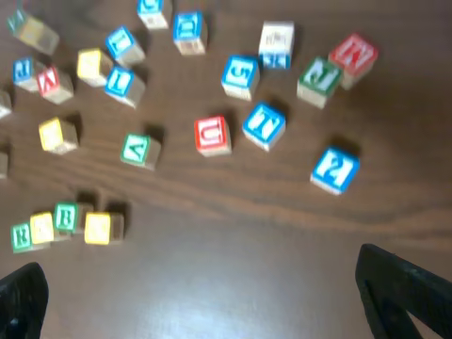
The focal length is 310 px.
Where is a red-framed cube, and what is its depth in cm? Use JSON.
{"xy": [213, 134], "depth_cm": 29.9}
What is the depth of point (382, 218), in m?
0.271
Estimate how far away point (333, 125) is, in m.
0.296
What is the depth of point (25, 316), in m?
0.085
